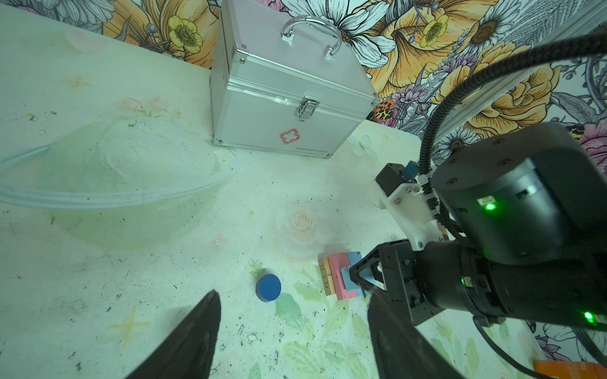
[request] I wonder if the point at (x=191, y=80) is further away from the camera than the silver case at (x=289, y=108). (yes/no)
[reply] yes
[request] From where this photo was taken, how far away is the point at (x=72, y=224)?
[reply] 23.0 cm.
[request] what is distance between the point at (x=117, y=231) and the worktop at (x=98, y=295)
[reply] About 6.3 cm, straight-line.
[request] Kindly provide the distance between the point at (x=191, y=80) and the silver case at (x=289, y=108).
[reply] Estimated: 22.4 cm.
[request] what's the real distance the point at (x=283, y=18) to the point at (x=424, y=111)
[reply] Estimated: 58.0 cm.
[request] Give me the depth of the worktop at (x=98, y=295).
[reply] Somewhere near 21.2 cm.
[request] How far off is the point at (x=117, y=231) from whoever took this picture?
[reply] 24.4 cm.
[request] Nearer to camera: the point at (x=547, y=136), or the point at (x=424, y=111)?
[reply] The point at (x=547, y=136) is nearer the lens.
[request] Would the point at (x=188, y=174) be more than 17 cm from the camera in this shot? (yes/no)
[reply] yes
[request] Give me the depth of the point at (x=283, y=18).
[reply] That's 35.2 cm.
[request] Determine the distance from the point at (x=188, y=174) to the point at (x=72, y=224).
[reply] Looks like 13.0 cm.
